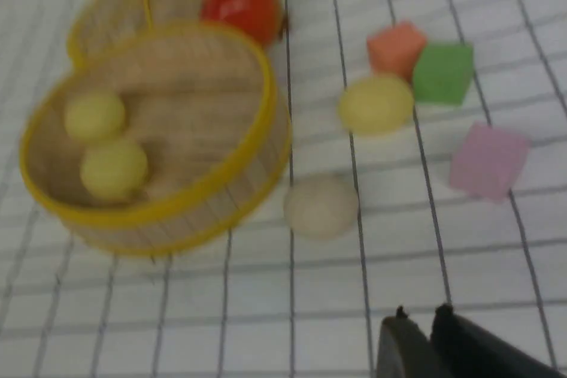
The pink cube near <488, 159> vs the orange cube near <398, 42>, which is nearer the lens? the pink cube
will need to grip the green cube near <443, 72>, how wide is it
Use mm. about 41 millimeters
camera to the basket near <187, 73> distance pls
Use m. about 0.49 meters
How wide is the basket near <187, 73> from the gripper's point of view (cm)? about 20 centimeters
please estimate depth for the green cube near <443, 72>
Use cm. about 39 centimeters
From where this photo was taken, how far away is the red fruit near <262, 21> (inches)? about 19 inches
